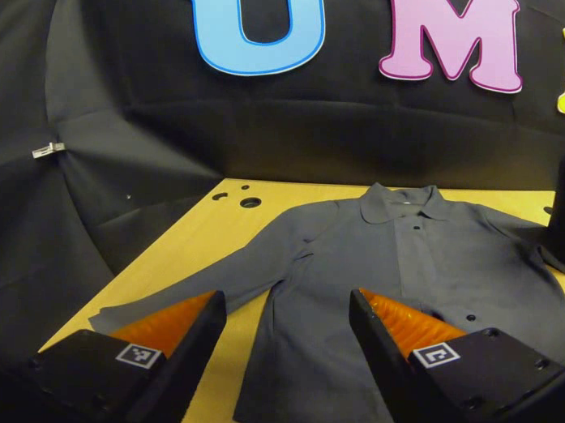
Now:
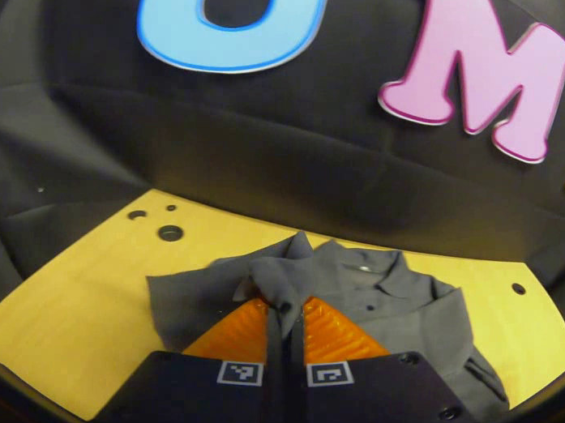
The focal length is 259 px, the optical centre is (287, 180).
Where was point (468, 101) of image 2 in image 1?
[441, 58]
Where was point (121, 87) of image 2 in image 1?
[190, 98]
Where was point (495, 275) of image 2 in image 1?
[523, 198]
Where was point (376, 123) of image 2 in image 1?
[383, 87]
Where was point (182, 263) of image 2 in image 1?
[265, 220]
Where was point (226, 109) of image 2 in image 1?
[278, 99]
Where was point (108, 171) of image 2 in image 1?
[186, 169]
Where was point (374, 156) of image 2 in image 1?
[389, 111]
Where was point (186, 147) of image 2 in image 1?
[252, 133]
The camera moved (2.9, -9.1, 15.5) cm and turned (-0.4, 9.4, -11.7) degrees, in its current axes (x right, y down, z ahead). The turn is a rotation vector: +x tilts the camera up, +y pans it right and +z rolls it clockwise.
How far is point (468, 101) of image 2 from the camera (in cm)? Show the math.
Match in image 1: (441, 58)
Lens distortion: too large to triangulate
Estimated depth ≈ 30.2 cm
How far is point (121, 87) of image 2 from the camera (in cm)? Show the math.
Match in image 1: (190, 98)
Lens distortion: too large to triangulate
Estimated depth ≈ 37.7 cm
